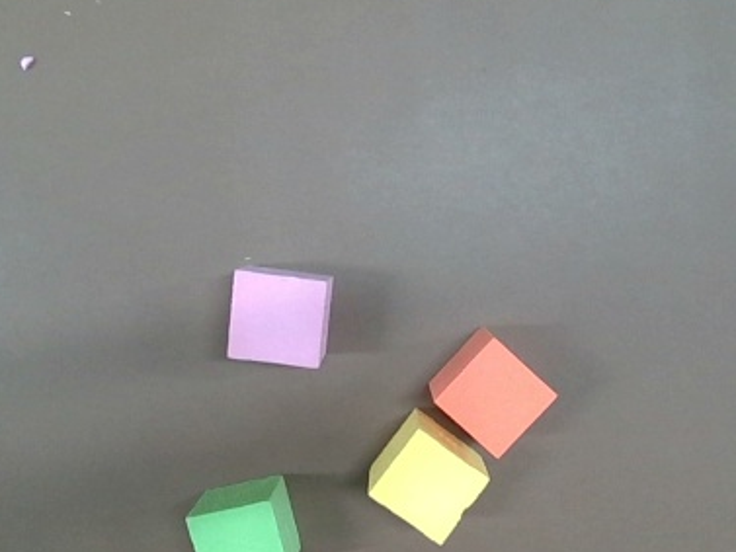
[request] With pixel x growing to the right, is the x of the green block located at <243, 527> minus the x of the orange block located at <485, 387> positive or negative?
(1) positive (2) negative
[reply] (2)
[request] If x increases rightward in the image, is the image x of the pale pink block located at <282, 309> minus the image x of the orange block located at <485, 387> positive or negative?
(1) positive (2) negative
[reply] (2)
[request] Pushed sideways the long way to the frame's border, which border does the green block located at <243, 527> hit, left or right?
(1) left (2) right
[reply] (2)
